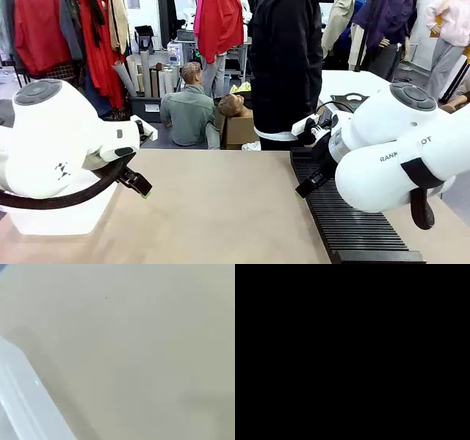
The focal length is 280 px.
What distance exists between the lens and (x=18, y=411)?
0.614 ft

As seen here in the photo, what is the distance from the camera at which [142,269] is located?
294 mm

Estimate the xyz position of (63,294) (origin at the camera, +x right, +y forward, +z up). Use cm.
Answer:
(-6.4, 32.5, 6.8)

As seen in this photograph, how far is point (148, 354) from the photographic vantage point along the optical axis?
26.6 cm

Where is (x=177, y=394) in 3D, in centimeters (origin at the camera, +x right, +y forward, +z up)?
(5.4, 24.6, -3.8)

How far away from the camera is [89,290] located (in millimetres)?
312

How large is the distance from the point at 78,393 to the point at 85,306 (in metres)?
0.095

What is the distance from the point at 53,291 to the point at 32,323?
4.6 centimetres

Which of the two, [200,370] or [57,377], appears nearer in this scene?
[200,370]

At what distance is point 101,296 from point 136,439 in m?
0.154

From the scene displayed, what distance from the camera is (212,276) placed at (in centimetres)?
26.2

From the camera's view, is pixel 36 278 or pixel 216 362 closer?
pixel 216 362

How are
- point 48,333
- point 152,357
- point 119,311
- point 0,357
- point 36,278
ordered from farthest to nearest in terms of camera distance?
point 36,278 → point 48,333 → point 119,311 → point 152,357 → point 0,357

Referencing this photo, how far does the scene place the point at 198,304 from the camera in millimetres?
260

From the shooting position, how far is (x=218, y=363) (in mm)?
239

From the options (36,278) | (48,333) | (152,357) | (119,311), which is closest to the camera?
(152,357)

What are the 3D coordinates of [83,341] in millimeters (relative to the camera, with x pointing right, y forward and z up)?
(-36, 297, 11)

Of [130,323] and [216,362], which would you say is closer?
[216,362]

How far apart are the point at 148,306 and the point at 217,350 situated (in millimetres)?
82

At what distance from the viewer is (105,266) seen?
0.312m

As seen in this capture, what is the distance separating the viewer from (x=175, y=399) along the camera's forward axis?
24.6 centimetres

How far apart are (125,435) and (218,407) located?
9.0 cm

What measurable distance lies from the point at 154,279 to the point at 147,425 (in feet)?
0.480
